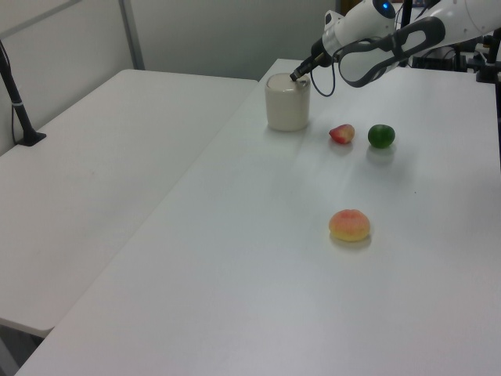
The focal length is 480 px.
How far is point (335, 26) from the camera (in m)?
1.21
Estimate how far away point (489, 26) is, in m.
0.96
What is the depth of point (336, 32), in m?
1.20
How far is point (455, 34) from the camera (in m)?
0.99
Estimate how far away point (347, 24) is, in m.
1.17
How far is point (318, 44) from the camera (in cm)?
126.9
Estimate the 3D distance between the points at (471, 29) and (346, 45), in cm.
31.3
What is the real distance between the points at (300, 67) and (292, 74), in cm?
8.9
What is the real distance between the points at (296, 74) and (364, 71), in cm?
32.0
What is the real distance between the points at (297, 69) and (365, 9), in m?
0.25
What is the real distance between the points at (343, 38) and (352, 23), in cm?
4.8
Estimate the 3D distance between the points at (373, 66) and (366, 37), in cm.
12.3
